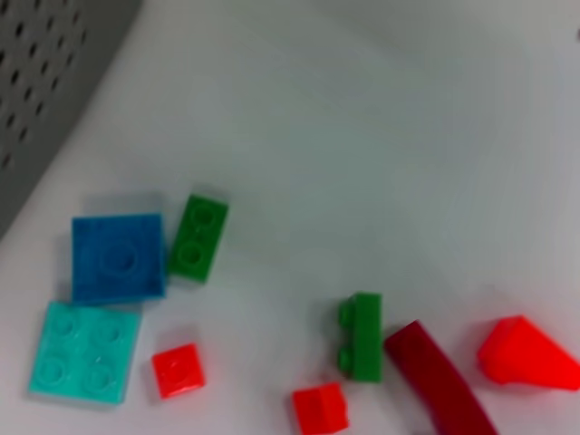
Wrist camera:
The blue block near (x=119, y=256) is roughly 3.3 centimetres across.
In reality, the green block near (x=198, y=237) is 1.6 centimetres wide.
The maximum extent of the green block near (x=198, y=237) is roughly 3.2 centimetres.
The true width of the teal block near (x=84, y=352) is 3.1 centimetres.
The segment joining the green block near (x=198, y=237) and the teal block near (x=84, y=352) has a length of 5.5 centimetres.
